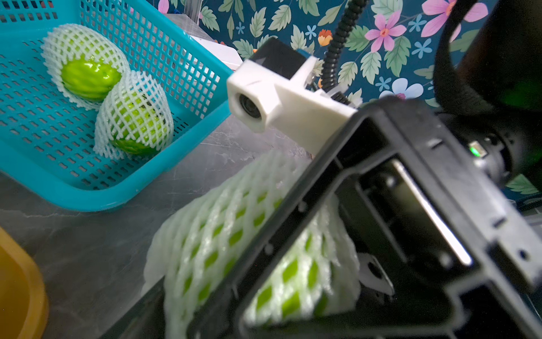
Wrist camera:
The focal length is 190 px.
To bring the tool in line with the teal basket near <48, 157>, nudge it left.
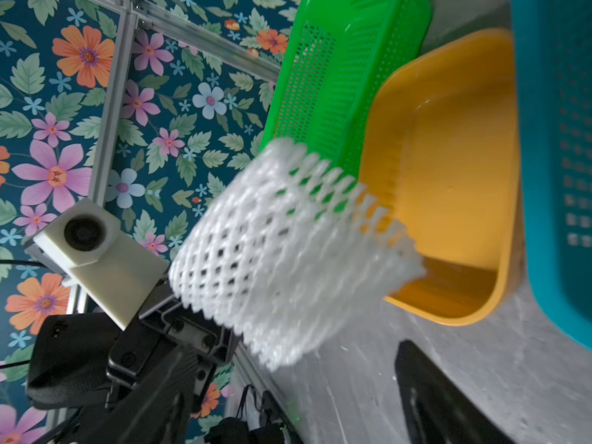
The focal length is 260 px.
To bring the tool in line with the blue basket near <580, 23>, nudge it right.
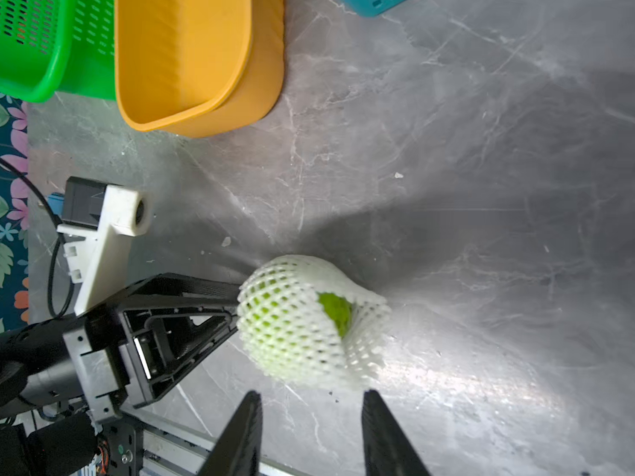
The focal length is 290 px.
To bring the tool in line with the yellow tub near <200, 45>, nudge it left.
